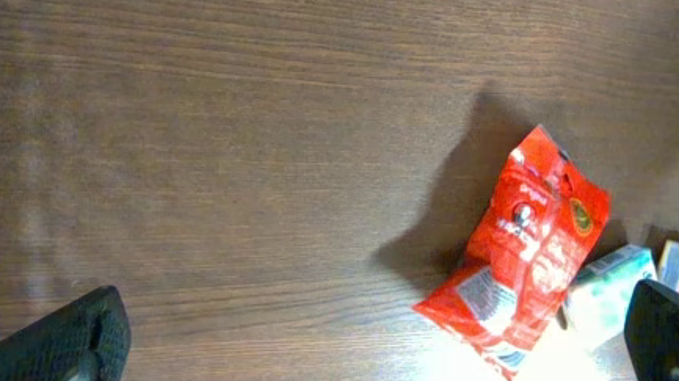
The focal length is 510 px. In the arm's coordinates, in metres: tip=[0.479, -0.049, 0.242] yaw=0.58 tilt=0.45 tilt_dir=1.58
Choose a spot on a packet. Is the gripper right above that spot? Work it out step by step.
Packet: at (496, 303)
Where the gripper would land: (285, 152)
Offset right in the picture ≈ 0.134 m
Offset up in the picture ≈ -0.100 m
Picture right, in the arm's axes = (cos(yaw), sin(yaw)) = (cos(0.58), sin(0.58)) = (0.836, 0.548)
Picture up, in the arm's axes = (-sin(yaw), cos(yaw)) = (-0.548, 0.836)
Move = offset right × picture right + offset up × picture up = 0.134 × (0.836, 0.548) + (-0.100) × (-0.548, 0.836) = (0.167, -0.010) m
Target = tip + move = (0.479, -0.049) + (0.167, -0.010) = (0.646, -0.059) m
Length of the move = √(0.167² + (-0.010)²) = 0.167 m
Lined up (within 0.02 m)? 0.167 ≥ 0.02, so no
